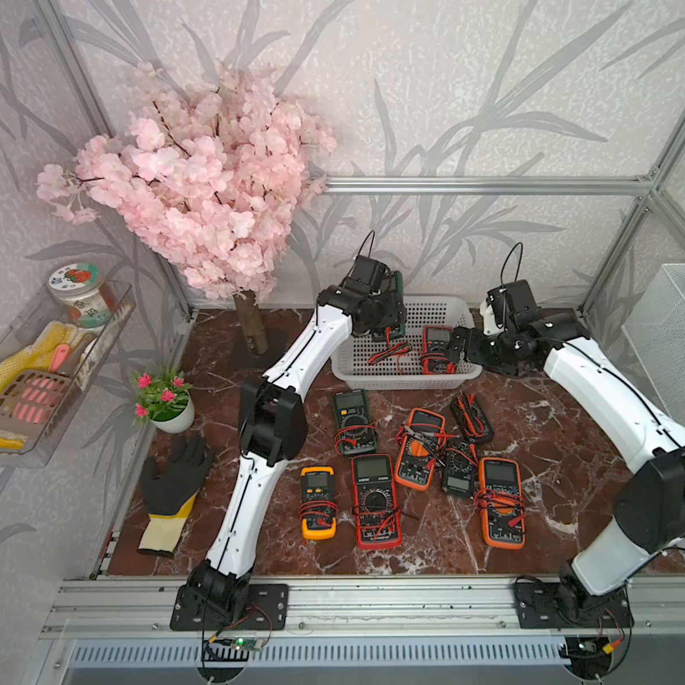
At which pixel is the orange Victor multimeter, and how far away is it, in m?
(423, 431), 0.916 m
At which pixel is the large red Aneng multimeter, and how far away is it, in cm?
(378, 520), 81.0 cm
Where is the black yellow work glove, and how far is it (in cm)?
(171, 483), 89.0 cm
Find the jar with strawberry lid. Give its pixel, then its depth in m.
(79, 286), 0.703 m
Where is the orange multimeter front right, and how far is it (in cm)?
(500, 499), 83.6 cm
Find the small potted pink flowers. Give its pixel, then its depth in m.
(166, 401), 0.877 m
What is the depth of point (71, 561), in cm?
80.8
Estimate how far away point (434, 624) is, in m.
0.74
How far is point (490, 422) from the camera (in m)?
0.99
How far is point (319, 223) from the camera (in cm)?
106.2
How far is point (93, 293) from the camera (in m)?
0.72
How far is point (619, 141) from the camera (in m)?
0.91
